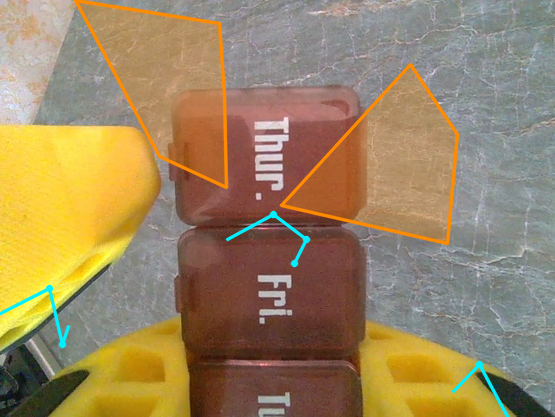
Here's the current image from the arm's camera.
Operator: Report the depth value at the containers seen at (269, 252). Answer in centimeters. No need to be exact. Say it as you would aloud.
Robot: Seven centimetres
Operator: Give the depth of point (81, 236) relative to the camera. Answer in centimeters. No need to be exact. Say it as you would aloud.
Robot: Seven centimetres
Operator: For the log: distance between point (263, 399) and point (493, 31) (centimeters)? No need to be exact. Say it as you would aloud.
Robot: Twenty-two centimetres
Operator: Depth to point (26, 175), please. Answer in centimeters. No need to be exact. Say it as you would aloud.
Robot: Seven centimetres
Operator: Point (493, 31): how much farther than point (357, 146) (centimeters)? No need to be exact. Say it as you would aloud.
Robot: Twelve centimetres
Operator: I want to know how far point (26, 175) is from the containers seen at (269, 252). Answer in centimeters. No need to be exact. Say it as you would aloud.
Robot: Five centimetres
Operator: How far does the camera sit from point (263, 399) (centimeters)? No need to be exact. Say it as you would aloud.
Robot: Seven centimetres
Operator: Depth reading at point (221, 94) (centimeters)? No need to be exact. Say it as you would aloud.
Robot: Seven centimetres
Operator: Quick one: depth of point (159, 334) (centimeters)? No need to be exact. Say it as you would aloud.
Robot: Eight centimetres
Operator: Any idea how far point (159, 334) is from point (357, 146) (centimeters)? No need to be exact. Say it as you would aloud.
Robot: Six centimetres
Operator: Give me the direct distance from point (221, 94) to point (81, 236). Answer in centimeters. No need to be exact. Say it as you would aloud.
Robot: Four centimetres
